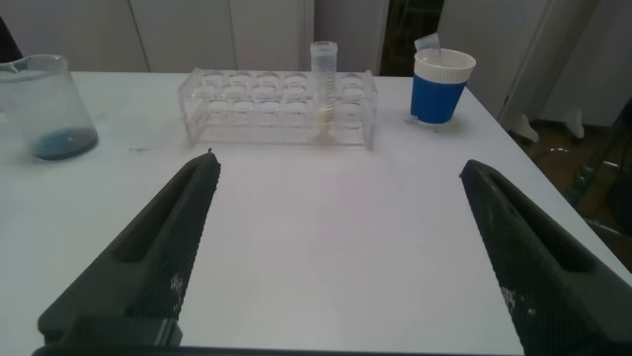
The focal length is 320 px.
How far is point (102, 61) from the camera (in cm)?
128.9
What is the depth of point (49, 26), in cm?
113.8
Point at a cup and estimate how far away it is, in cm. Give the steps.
Position in the image: (444, 67)
Endpoints: (440, 124), (446, 49)
Size in pixels = √((446 - 440)² + (124 - 49)²) = 75 px
Real size ≈ 10.1 cm
Depth = focal length · real size / size in pixels = 320 · 10.1 / 75 = 43.1 cm
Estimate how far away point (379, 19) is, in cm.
112.1
